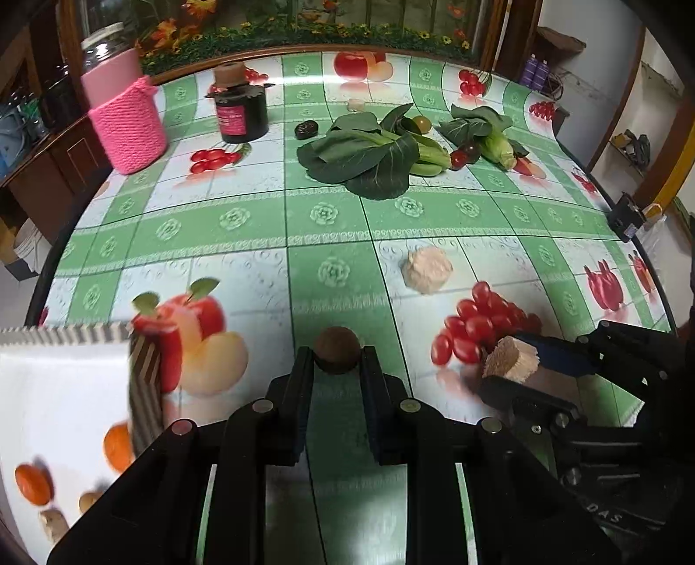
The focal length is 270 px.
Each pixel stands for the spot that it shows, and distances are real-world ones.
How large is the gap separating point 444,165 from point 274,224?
16.1 cm

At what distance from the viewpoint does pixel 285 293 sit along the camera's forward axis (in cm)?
15.7

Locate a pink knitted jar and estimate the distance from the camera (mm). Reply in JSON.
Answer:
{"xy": [129, 125], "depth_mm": 173}

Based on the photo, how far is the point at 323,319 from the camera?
15.1cm

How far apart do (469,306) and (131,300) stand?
0.230 m

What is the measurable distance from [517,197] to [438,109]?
212 mm

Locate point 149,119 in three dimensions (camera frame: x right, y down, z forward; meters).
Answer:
(-0.211, -0.178, 0.191)

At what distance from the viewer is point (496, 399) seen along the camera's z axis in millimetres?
108

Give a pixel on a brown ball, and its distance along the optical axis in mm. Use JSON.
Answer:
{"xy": [337, 350], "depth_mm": 113}

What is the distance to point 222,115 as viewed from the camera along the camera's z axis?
219 mm

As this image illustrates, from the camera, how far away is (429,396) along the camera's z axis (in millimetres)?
131

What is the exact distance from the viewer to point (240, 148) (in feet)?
0.798

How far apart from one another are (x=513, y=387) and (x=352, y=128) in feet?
0.747

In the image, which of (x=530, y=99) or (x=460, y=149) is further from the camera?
(x=530, y=99)

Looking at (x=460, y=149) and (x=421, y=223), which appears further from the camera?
(x=460, y=149)

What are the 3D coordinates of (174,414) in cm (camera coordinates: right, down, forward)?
(-9.3, 7.2, 11.1)

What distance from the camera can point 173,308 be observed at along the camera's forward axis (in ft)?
0.473

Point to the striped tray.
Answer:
[64,383]

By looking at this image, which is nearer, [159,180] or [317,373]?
[317,373]

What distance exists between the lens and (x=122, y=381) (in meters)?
0.108
